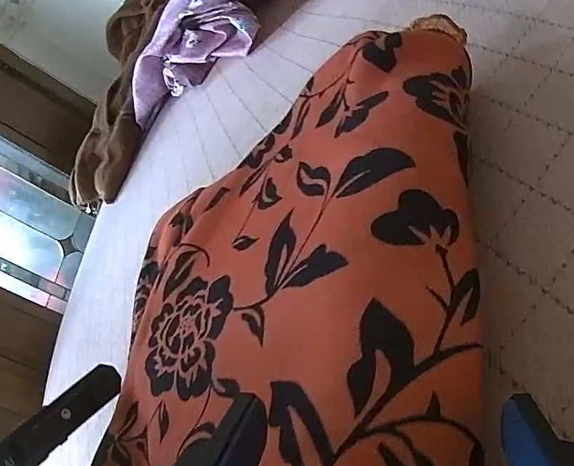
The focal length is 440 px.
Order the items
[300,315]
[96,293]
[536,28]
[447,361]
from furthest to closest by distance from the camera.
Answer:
[96,293] → [536,28] → [300,315] → [447,361]

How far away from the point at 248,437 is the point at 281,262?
0.09 m

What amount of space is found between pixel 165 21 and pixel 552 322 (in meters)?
0.64

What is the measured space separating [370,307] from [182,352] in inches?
4.64

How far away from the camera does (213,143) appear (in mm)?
430

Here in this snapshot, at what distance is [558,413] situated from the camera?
10.8 centimetres

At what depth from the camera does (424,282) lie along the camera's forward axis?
5.25 inches

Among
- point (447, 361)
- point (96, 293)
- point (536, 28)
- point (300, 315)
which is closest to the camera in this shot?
point (447, 361)

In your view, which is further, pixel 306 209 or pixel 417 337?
pixel 306 209

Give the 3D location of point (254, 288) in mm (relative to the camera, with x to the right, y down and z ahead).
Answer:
(-14, 24, 188)

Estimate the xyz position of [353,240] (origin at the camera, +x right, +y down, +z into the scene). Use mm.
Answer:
(23, 3, 150)

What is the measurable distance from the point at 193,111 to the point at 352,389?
476mm

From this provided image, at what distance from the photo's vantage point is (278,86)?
390 mm

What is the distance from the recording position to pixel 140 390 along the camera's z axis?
230 mm

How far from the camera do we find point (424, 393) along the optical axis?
0.382 feet

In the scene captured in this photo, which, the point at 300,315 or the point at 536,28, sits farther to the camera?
the point at 536,28

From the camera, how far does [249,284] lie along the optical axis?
7.61 inches

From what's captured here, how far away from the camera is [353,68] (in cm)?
20.0

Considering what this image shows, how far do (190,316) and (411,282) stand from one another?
0.13 meters

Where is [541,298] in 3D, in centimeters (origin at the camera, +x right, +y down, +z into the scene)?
(8.5, 2.1, 12.9)

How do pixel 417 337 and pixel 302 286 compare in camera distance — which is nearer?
pixel 417 337

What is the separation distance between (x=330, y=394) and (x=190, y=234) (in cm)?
15.6

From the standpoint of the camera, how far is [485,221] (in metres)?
0.16
